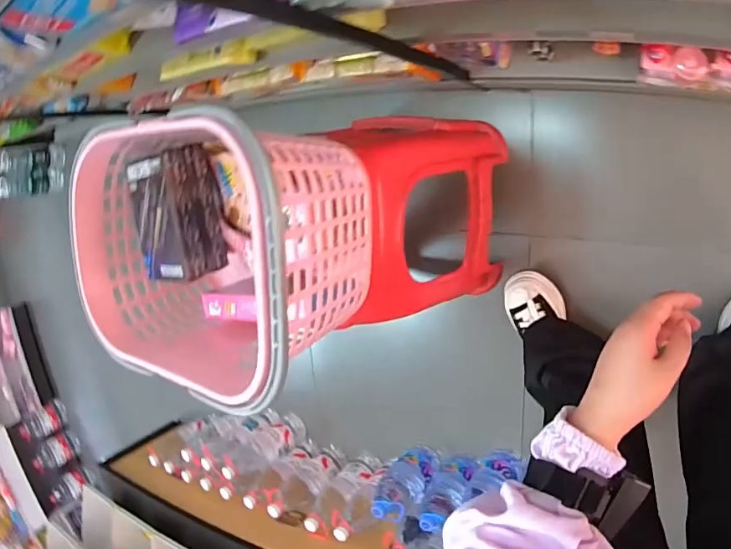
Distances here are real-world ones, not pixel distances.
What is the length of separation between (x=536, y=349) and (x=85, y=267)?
79.0 centimetres

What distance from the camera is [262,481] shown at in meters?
1.29

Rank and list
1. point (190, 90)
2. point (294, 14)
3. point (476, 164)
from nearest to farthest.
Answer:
point (294, 14), point (476, 164), point (190, 90)

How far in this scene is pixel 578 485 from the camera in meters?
0.30

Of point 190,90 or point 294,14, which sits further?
point 190,90

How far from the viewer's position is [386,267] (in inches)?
29.69

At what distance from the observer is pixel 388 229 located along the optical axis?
740mm

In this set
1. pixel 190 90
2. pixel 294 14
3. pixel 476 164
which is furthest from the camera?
pixel 190 90

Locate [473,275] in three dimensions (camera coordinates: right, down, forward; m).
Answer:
(0.210, 0.002, 0.986)

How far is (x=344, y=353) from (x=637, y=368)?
44.92 inches

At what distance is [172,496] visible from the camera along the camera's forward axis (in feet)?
4.48

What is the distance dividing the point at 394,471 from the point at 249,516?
410 millimetres

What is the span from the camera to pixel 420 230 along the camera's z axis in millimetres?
1216

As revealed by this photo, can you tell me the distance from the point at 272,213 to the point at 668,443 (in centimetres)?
68.2

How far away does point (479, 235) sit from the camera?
94.3 centimetres

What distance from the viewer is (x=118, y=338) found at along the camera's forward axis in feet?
2.18

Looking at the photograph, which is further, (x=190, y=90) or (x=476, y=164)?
(x=190, y=90)

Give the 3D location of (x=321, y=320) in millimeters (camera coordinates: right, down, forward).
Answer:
(-51, 51, 582)

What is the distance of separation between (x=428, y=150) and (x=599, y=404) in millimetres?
575

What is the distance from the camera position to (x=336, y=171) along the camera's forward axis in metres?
0.58

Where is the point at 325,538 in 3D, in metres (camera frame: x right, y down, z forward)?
(-0.124, 0.614, 1.109)

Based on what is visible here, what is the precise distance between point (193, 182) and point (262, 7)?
0.778 ft

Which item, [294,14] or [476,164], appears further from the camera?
[476,164]
